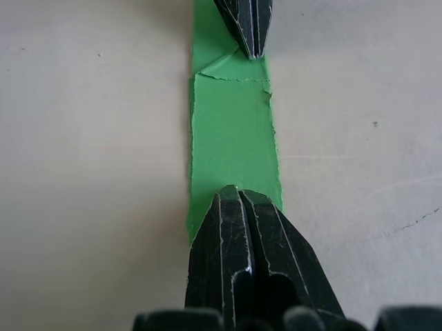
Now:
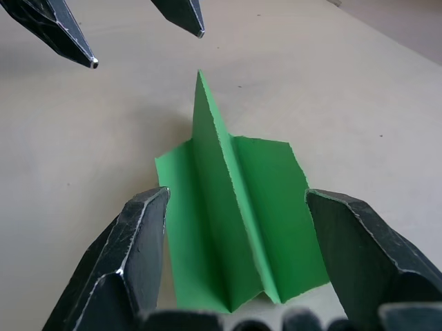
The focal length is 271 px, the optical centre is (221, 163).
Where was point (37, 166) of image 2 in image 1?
[44, 19]
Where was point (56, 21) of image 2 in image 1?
moved
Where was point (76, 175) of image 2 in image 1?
[97, 41]
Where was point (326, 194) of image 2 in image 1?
on the gripper
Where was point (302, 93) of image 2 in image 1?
out of view
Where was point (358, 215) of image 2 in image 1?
on the gripper
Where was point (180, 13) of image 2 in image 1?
moved
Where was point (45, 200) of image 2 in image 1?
[56, 66]
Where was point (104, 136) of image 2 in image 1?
out of view
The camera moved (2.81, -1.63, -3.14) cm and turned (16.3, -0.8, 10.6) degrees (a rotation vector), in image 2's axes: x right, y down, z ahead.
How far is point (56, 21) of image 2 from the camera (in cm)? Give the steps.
Same point in image 1: it moved, so can't triangulate
Depth: about 10.5 cm
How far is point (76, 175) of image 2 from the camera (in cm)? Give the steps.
Same point in image 1: (97, 41)
Lens distortion: small
With the camera's turn undone = (97, 41) rotated by (-16.3, 0.8, -10.6) degrees = (98, 147)
Disparity in y = 147 - 175 = -28 px
Pixels from centre = 147 - 163 = -16 px
Depth = (focal length * move down - pixels from centre * move ahead) / disparity = (271 * (-1.63) - (-16) * (-3.14)) / (-28) = (-441.73 - 50.24) / (-28) = -491.97 / (-28) = 17.6 cm
